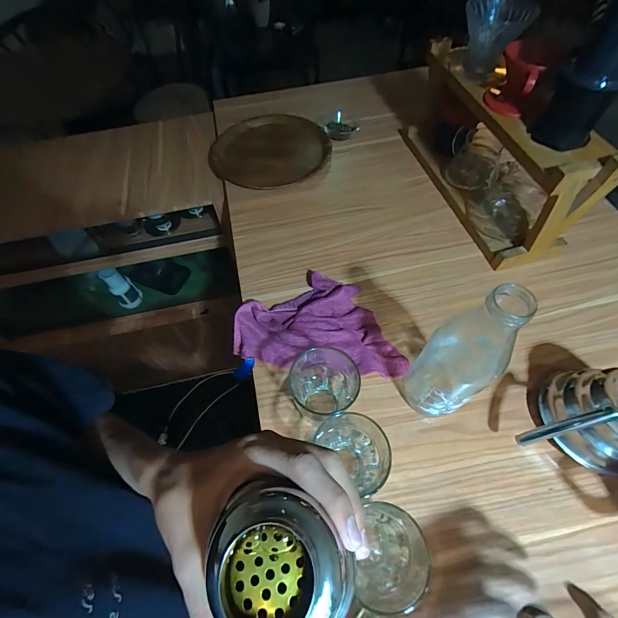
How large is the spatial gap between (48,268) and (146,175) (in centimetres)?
37.4

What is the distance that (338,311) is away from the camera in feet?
1.957

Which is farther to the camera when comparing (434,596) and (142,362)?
(142,362)

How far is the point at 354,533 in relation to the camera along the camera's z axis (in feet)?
0.541

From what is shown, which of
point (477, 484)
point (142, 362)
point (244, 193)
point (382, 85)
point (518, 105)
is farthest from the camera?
point (142, 362)

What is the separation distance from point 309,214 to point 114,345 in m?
0.903

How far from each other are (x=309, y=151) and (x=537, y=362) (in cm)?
68.0

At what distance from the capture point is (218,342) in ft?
4.274

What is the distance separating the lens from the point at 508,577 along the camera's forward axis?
1.335 ft

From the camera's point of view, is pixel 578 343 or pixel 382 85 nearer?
pixel 578 343

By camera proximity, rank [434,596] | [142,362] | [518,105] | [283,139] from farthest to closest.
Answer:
[142,362] > [283,139] > [518,105] > [434,596]

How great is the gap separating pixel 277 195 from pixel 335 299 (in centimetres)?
32.9

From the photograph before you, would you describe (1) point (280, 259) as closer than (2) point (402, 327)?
No

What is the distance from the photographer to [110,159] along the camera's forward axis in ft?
2.916

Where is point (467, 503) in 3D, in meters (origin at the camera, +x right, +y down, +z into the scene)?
(0.212, 0.262, 0.448)

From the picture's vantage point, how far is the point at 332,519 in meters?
0.167

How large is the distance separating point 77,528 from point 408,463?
0.402 metres

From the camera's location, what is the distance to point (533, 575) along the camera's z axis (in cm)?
40.7

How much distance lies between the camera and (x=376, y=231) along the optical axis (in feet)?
2.347

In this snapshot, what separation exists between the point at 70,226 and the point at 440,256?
0.914 meters

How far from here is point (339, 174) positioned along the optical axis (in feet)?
2.659

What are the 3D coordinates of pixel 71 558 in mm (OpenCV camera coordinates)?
(-148, 155, 197)

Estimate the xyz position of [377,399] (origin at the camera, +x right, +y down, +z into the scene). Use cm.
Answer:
(10.8, 14.3, 52.5)
